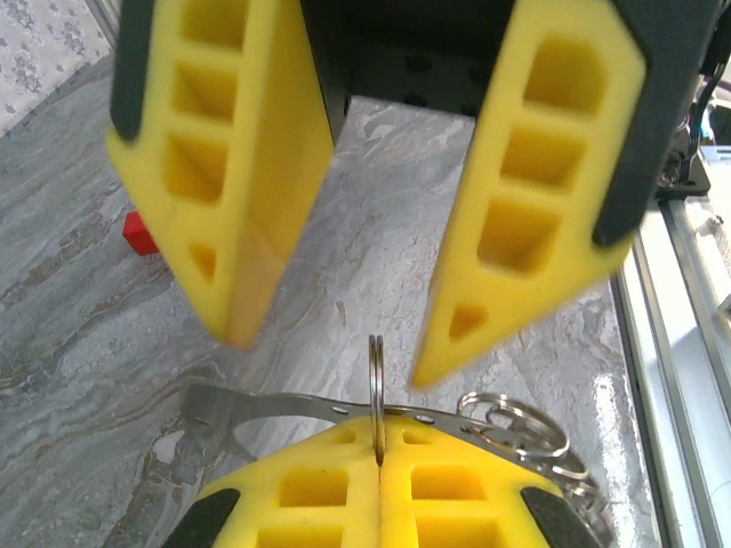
Horizontally speaking, is the studded red plastic block right of the tool tip? no
how far do the fingers have to go forward to get to the studded red plastic block
In millimeters, please. No need to be exact. about 297 mm
